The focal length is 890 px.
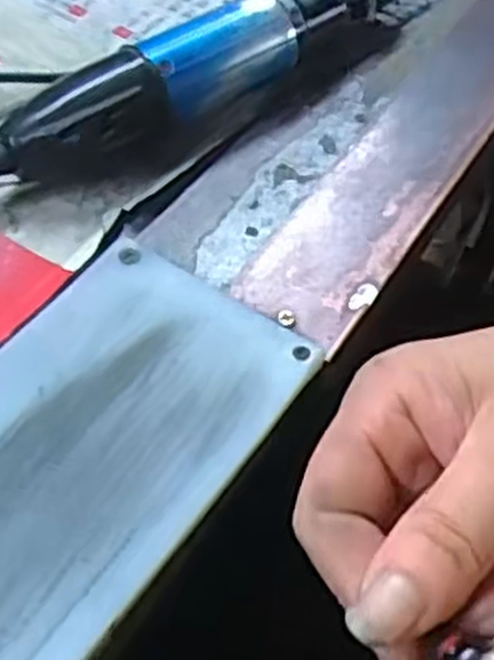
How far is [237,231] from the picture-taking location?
0.362m

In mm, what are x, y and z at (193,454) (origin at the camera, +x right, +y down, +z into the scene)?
(-17, 41, 295)

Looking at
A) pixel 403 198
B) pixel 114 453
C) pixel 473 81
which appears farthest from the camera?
pixel 473 81

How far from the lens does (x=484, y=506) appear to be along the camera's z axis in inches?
8.03

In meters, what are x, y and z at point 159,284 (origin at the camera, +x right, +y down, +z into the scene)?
(-0.033, -0.017, 0.337)

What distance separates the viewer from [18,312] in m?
0.329

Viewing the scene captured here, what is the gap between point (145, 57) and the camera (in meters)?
0.364

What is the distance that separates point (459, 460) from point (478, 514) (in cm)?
1.6

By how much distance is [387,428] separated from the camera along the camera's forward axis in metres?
0.224

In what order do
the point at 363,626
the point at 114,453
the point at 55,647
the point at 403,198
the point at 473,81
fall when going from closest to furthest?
1. the point at 363,626
2. the point at 55,647
3. the point at 114,453
4. the point at 403,198
5. the point at 473,81

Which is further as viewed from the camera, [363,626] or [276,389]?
[276,389]

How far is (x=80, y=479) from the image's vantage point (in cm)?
28.7

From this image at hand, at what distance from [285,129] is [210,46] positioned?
0.167 ft

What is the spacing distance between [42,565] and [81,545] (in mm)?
13

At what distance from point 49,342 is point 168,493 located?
73 mm

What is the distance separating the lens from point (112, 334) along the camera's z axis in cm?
32.2

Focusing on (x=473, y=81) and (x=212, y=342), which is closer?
(x=212, y=342)

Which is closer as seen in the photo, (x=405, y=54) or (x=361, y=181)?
(x=361, y=181)

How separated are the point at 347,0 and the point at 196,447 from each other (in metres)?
0.236

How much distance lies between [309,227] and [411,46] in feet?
0.459

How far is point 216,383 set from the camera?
0.310m

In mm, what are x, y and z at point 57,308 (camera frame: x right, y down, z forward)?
(-69, -8, 329)

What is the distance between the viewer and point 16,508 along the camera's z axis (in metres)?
0.279
